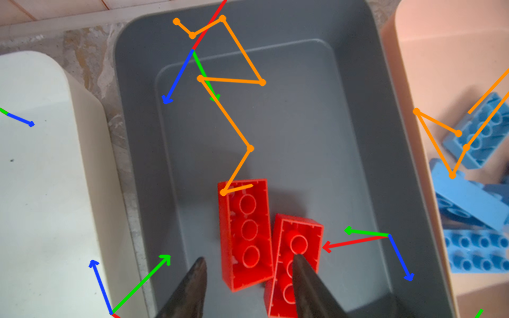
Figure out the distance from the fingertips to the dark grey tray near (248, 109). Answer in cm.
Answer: roughly 11.6 centimetres
